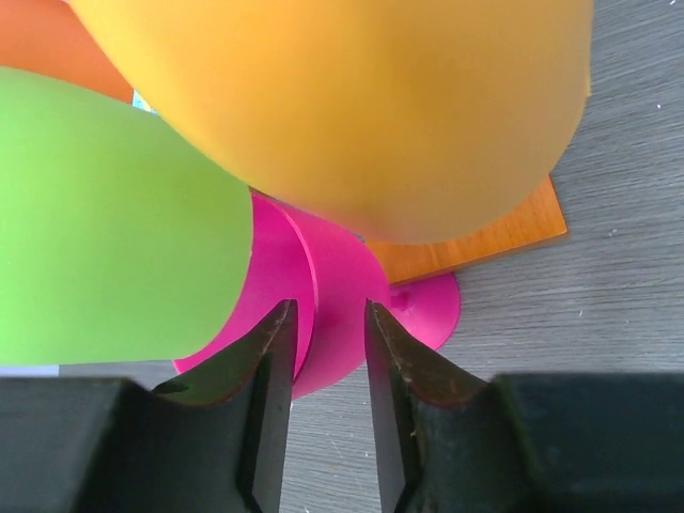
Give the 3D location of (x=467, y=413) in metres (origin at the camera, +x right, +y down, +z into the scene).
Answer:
(0.014, 0.016, 0.044)

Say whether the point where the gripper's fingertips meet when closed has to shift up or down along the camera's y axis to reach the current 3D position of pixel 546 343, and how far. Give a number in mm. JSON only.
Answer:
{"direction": "down", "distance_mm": 30}

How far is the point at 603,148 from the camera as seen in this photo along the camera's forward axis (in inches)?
9.36

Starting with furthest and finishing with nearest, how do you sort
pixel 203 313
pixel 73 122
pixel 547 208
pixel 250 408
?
pixel 547 208
pixel 203 313
pixel 73 122
pixel 250 408

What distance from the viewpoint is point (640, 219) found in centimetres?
22.4

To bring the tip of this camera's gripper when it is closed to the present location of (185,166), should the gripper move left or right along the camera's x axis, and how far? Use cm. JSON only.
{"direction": "left", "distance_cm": 4.2}

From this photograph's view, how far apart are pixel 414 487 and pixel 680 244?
0.732ft

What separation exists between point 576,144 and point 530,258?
0.071 metres

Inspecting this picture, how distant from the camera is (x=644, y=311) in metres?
0.219

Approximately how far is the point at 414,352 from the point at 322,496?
0.270 meters

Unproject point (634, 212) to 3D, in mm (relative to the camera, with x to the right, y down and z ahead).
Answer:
(163, -27, 226)

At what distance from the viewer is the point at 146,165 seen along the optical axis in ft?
0.372

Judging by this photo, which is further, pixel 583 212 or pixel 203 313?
pixel 583 212

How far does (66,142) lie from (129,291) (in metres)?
0.039

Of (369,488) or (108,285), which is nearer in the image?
(108,285)

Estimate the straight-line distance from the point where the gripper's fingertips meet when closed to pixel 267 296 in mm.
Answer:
68

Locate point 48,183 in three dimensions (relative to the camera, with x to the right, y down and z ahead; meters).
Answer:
(-0.067, -0.018, 0.097)

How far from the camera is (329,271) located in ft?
0.514

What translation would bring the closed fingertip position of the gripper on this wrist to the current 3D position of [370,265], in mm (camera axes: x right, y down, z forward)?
(17, -16, 39)

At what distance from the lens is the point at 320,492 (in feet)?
1.033

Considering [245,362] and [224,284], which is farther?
[224,284]

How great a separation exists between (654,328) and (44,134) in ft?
0.889

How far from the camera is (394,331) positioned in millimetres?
110

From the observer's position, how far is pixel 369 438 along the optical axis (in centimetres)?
29.8

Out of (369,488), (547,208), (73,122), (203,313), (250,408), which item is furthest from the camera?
(369,488)

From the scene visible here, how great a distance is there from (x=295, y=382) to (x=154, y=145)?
0.088m

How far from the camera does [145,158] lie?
114 mm
